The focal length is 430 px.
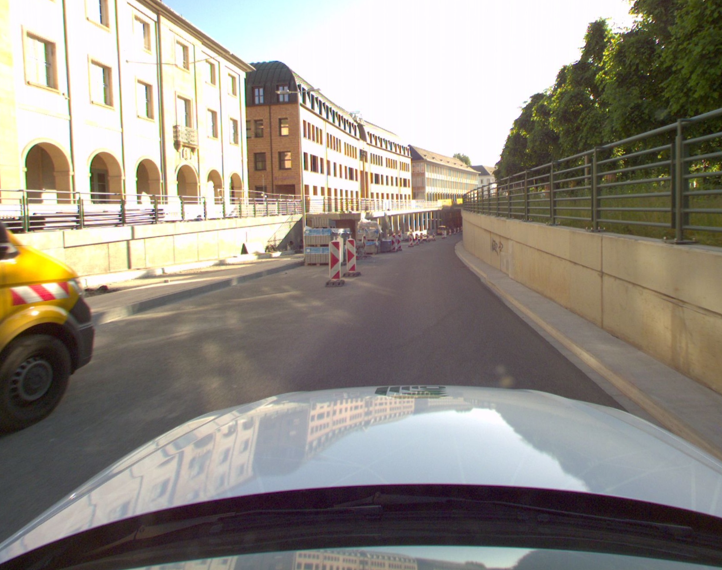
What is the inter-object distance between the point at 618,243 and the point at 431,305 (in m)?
3.99

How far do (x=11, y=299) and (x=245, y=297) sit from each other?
21.8 feet

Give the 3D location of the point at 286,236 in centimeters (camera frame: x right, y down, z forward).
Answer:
(-566, -376, 3386)

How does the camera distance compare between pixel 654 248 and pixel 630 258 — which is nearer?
pixel 654 248

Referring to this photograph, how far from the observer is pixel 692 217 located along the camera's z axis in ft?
13.9

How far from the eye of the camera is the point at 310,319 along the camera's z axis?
7.45 m

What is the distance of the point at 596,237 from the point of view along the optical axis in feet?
18.0

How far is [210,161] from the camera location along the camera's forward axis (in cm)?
3249

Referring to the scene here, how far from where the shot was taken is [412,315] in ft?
24.7

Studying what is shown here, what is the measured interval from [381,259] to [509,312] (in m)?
14.8

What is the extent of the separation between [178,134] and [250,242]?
8.43 m

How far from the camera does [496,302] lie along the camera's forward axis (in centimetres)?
838

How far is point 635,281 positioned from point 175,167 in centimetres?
2901

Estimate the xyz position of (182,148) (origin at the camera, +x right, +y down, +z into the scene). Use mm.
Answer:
(-11666, -8951, 28824)

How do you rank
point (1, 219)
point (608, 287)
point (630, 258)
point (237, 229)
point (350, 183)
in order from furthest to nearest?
point (350, 183), point (237, 229), point (608, 287), point (630, 258), point (1, 219)

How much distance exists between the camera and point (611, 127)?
14.6 metres

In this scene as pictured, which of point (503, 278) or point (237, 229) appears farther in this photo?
point (237, 229)

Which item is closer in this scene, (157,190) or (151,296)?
(151,296)

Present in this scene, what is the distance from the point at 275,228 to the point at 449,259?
15225mm

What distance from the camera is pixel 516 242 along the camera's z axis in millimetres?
10358

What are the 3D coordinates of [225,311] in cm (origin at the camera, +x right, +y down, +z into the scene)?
(-250, 44, 853)

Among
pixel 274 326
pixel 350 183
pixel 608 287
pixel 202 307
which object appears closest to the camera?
pixel 608 287

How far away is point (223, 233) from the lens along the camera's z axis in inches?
971
